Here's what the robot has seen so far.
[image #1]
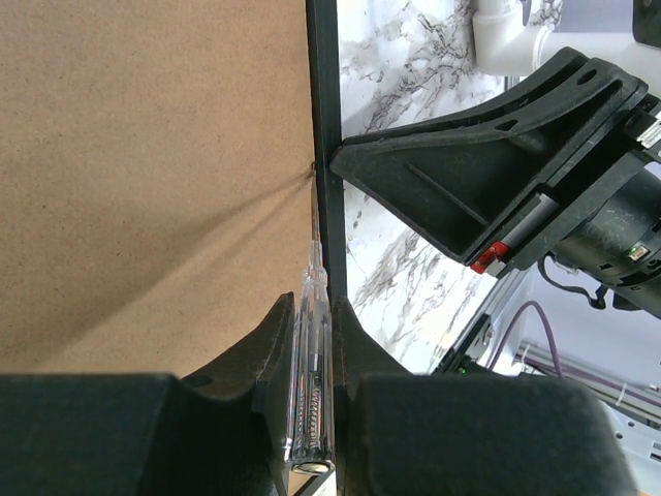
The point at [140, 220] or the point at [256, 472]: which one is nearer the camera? In the depth comparison of the point at [140, 220] and the point at [256, 472], the closer one is the point at [256, 472].
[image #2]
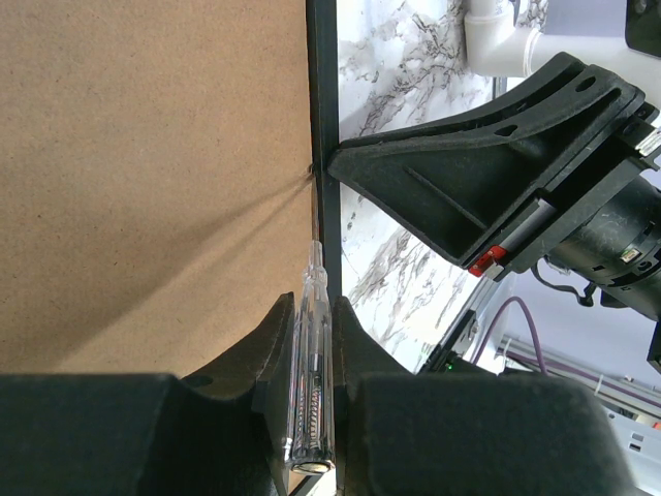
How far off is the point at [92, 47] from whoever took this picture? The picture puts the point at [92, 47] at a depth of 11.1 centimeters.
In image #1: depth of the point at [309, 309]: The point at [309, 309] sits 13.5 centimeters from the camera.
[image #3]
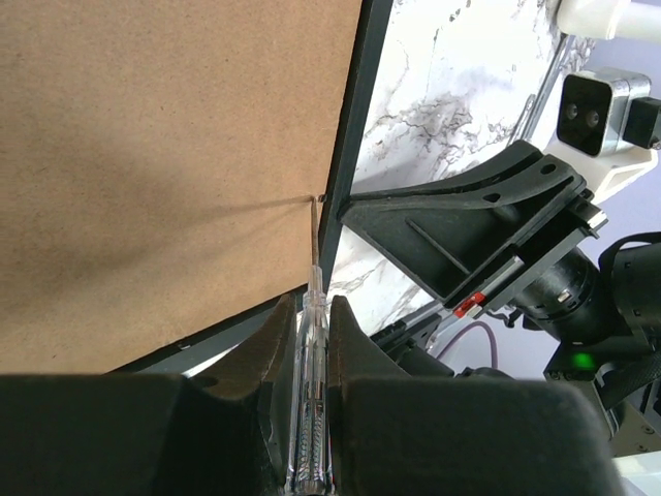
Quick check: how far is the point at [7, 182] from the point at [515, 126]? The segment joining the point at [7, 182] and the point at [515, 126] has a length of 43.3 centimeters.
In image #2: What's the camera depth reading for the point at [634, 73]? From the lens, the point at [634, 73] is about 25.5 centimeters away.
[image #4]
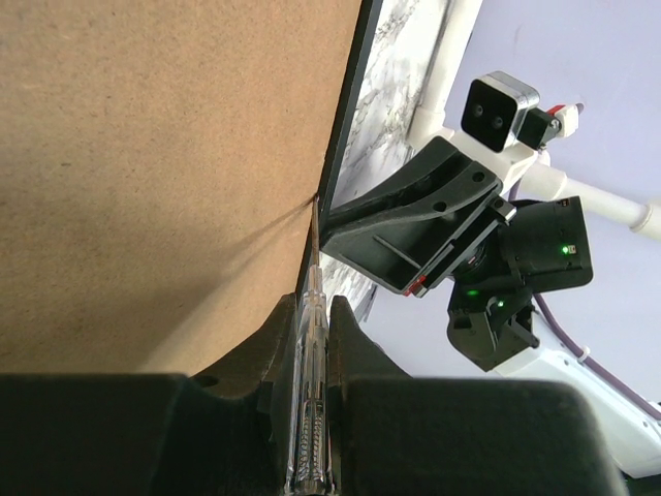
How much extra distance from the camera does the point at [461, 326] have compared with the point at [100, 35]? Depth-wise, the point at [461, 326] exceeds the point at [100, 35] by 29.5 centimeters.
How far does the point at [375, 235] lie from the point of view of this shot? The point at [375, 235] lies at roughly 24.7 centimeters from the camera.
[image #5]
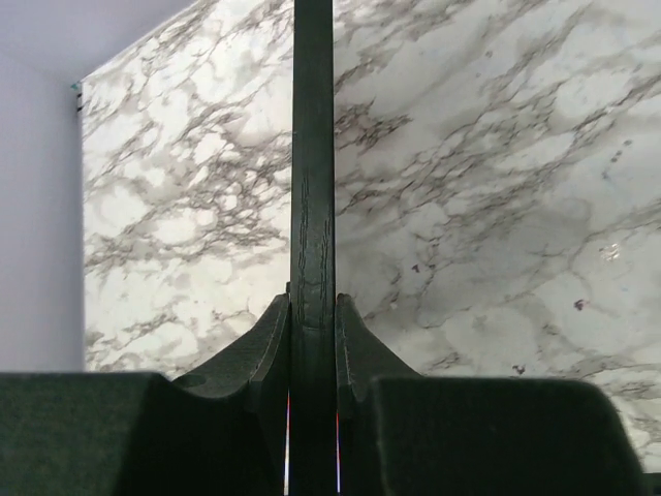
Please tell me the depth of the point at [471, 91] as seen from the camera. The camera's distance to the point at [471, 91] comes out to 43.4 centimeters.
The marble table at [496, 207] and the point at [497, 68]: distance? Measured point to point, the marble table at [496, 207] and the point at [497, 68] are 15.3 centimeters apart.
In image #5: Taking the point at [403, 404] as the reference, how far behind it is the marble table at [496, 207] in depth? Seen from the camera, the marble table at [496, 207] lies further off than the point at [403, 404] by about 37.1 centimeters.
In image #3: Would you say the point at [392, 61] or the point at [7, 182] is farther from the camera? For the point at [392, 61] versus the point at [7, 182], the deeper object is the point at [392, 61].
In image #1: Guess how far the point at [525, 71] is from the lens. The depth of the point at [525, 71] is 29.7 centimeters.
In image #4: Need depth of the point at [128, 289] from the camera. The distance between the lens and the point at [128, 289] is 11.0 centimeters.
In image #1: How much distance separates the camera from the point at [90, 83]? The estimated depth of the point at [90, 83] from the camera is 11.9 centimeters.
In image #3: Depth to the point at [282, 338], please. From the lens, the point at [282, 338] is about 10.1 centimeters away.
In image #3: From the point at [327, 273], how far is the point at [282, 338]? The point at [327, 273] and the point at [282, 338] are 14.7 centimeters apart.
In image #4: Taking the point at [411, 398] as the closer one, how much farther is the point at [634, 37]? Behind the point at [411, 398], at a greater camera distance, sits the point at [634, 37], by 52.6 centimeters.
